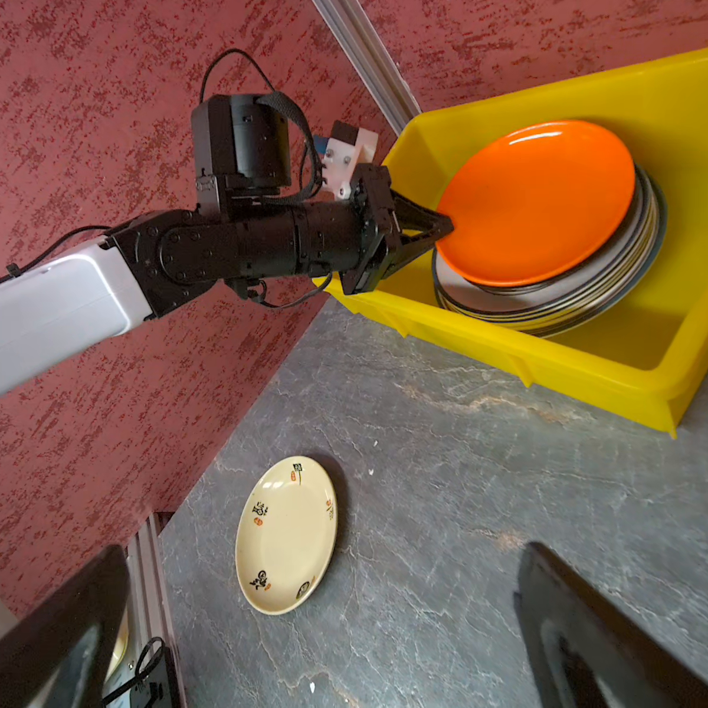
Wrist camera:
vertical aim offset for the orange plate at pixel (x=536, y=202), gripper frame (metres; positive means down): -0.03
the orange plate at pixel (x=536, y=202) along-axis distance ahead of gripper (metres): 0.31
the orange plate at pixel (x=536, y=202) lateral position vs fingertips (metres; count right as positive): 0.20
